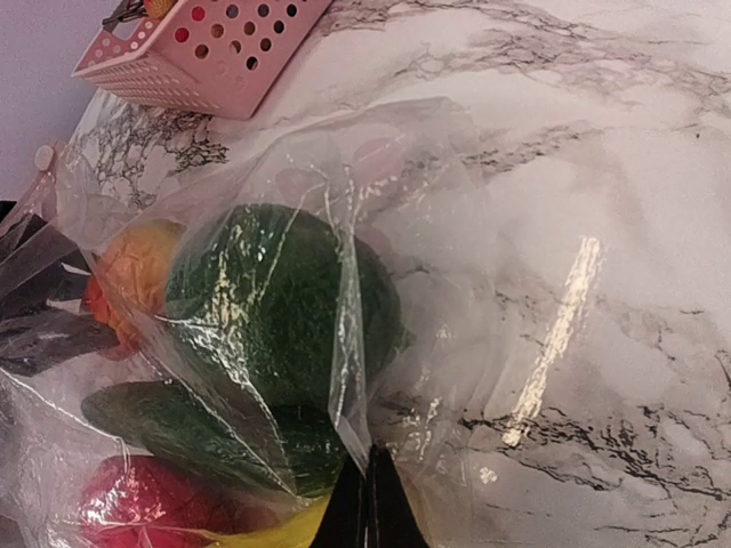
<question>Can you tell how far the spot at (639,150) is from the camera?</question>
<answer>10.9cm.</answer>
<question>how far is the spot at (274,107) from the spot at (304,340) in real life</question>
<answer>That's roughly 16.6cm.</answer>
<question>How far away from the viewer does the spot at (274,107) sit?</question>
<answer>The depth is 21.7cm.</answer>
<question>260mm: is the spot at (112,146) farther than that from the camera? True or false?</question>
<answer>True.</answer>
